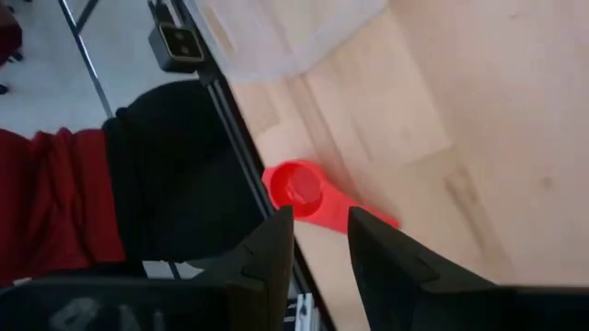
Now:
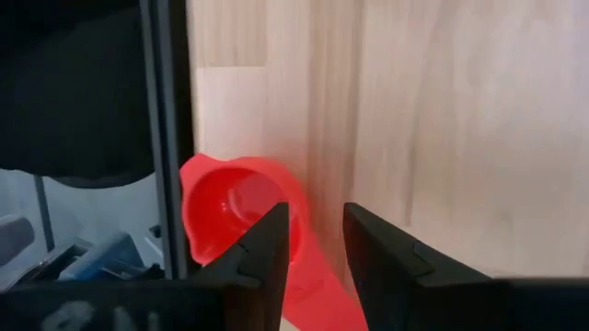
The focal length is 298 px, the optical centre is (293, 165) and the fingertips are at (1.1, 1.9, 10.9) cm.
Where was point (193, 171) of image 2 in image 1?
[267, 175]
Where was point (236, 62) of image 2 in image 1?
[269, 127]
